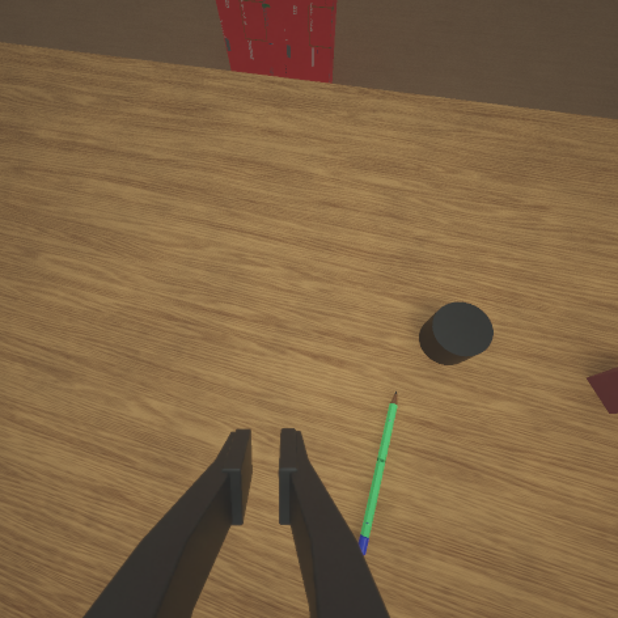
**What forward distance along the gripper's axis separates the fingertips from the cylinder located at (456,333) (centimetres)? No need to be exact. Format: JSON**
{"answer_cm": 14}

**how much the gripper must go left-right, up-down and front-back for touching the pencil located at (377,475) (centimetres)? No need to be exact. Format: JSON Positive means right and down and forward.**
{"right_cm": 9, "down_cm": 9, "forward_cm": 11}

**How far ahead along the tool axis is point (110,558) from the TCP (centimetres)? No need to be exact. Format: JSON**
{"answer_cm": 10}

